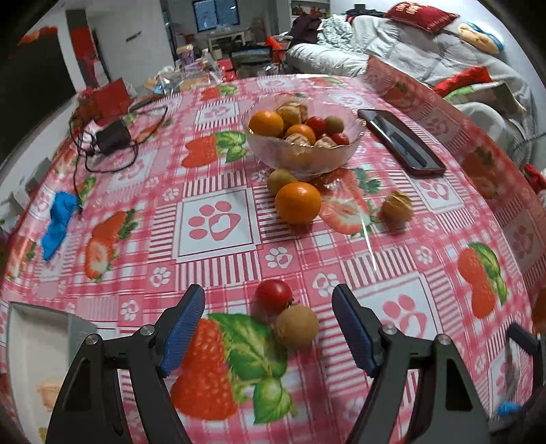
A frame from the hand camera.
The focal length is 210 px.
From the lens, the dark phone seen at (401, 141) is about 22.4 cm away.
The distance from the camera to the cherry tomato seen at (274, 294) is 12.3 cm.
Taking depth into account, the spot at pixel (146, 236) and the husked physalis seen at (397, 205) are 22.6 cm apart.
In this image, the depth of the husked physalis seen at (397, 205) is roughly 15.0 cm.
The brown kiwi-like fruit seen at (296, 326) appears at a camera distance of 10.6 cm.
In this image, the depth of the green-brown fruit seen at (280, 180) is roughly 17.2 cm.
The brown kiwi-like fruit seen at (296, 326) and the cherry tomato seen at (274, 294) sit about 2.5 cm from each other.
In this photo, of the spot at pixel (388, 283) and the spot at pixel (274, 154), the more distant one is the spot at pixel (274, 154).
